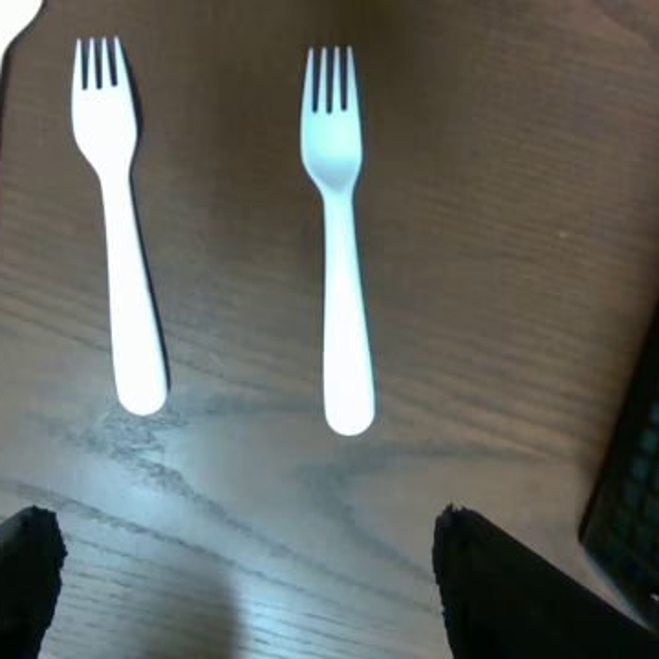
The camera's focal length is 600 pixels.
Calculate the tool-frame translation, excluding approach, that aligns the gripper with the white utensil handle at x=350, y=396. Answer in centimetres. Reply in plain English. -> Go 4.8 cm to the right and 7.0 cm down.
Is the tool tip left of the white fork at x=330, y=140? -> yes
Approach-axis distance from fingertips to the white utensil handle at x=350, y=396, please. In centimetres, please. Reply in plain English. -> 15.4 cm forward.
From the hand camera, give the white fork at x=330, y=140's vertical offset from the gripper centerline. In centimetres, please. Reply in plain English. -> Moving 3.5 cm up aligns it.
